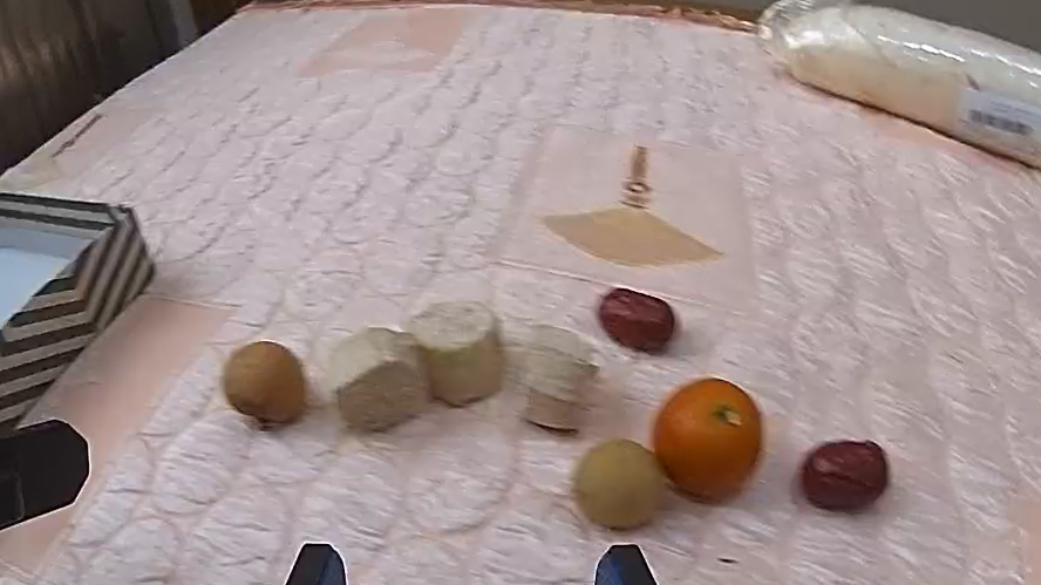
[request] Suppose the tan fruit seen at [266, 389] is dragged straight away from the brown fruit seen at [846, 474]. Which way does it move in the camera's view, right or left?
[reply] Left
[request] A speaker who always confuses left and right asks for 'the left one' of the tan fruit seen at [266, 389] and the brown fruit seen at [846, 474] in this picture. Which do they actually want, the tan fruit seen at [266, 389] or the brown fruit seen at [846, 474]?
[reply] The brown fruit
